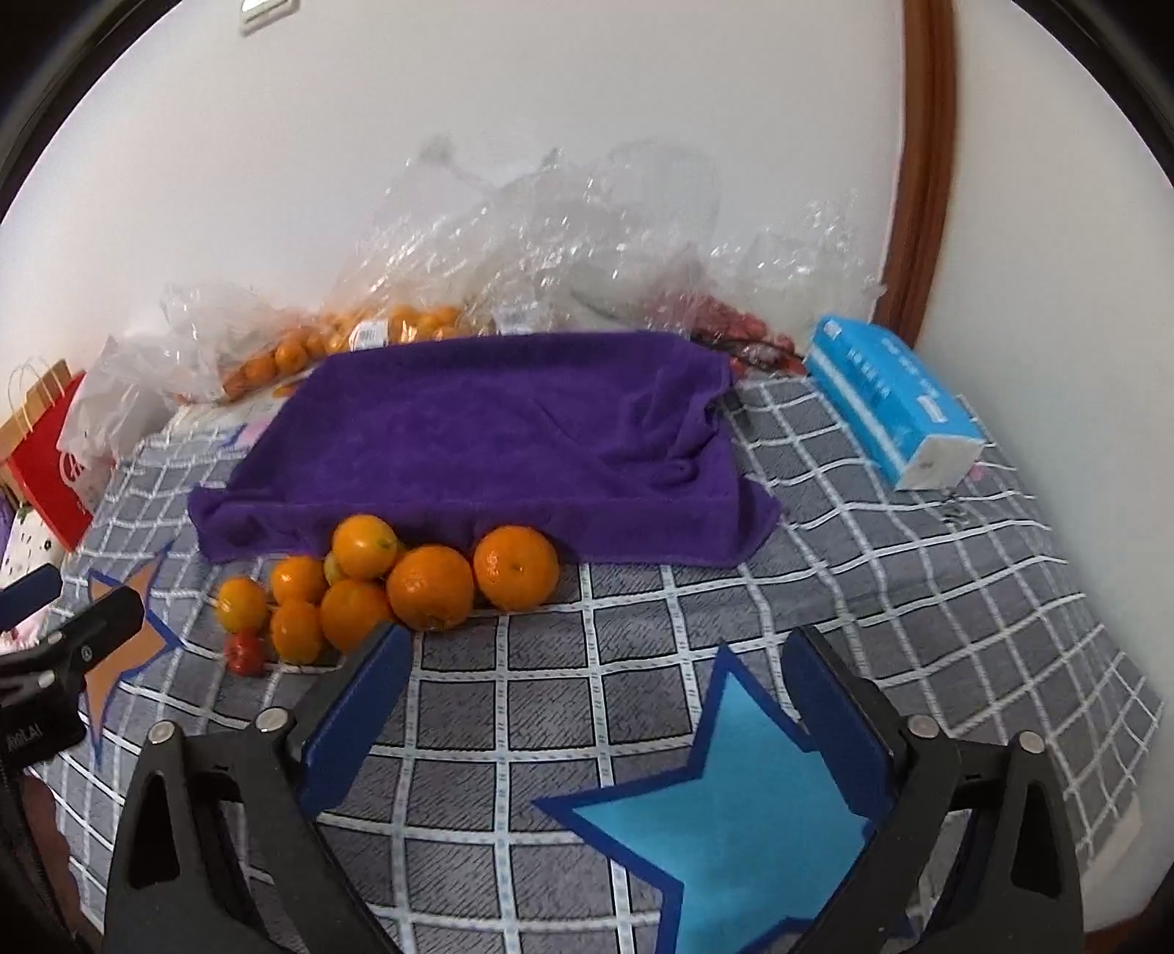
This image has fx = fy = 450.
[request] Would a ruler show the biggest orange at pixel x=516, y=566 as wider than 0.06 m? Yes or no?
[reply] no
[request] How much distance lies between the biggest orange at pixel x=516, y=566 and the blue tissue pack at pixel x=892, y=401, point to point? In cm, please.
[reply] 26.8
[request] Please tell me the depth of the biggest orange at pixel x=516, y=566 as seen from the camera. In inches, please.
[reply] 8.1
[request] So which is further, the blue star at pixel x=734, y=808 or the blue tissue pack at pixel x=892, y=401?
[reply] blue tissue pack
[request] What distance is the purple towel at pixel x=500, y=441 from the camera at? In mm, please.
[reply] 309
